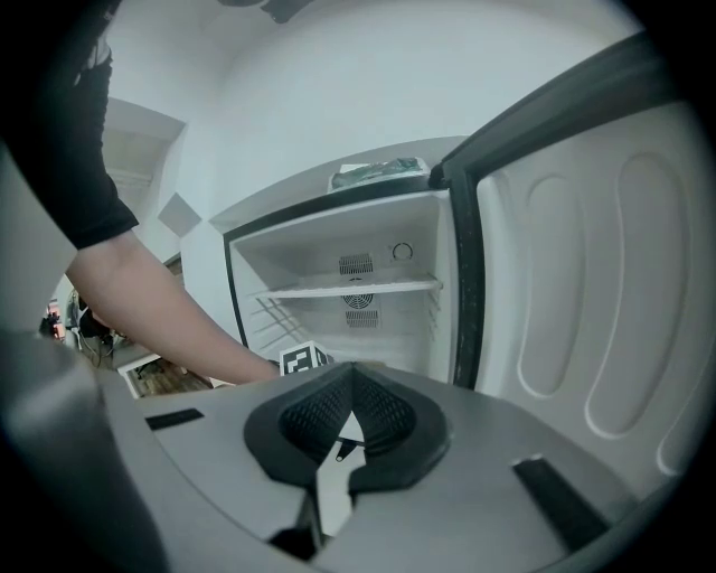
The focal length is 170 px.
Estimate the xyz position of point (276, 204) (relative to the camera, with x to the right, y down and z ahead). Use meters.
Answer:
(-0.383, -0.374, 0.714)

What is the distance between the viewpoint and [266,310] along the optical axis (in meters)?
0.363

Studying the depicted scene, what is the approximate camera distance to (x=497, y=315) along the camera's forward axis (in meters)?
0.104

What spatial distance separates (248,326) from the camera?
0.315m

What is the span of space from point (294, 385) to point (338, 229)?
26.6 centimetres

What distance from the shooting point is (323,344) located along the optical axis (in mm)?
505

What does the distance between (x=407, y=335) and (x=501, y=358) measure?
33.2 cm

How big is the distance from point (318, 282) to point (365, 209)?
0.302 m

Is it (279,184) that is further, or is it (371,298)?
(279,184)

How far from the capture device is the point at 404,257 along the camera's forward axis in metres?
0.395

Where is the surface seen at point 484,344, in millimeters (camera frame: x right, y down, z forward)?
(103, 50, 114)

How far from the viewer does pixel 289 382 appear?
0.244 ft

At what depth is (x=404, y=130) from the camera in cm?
38.4

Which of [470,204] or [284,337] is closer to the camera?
[470,204]

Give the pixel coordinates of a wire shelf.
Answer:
(351, 288)

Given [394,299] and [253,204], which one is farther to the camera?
[253,204]

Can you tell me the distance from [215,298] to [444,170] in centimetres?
106.4

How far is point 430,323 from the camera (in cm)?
36.5
